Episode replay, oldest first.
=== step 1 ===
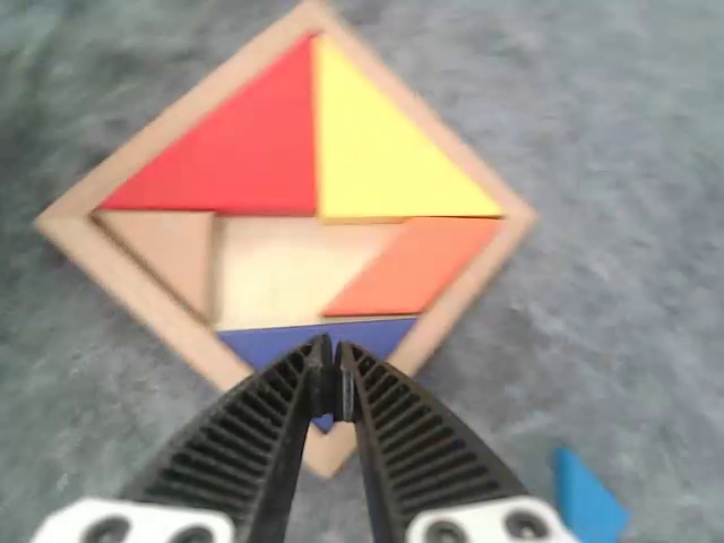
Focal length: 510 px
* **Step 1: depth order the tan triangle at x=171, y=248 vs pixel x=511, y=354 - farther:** pixel x=511, y=354
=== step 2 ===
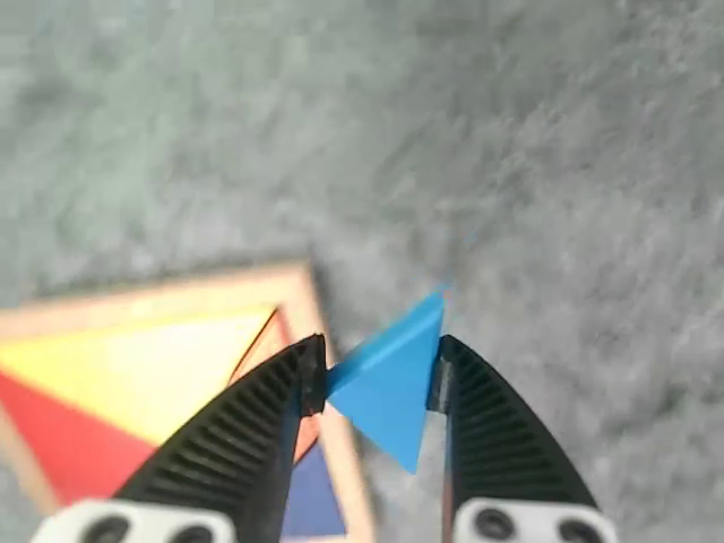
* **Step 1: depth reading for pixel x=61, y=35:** 6.9 in
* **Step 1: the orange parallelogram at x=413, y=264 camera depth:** 7.2 in
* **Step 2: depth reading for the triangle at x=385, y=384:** 4.7 in
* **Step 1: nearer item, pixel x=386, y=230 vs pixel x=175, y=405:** pixel x=175, y=405
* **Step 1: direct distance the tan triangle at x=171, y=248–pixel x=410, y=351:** 3.4 in
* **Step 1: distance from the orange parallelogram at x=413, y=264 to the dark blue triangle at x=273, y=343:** 2.2 in
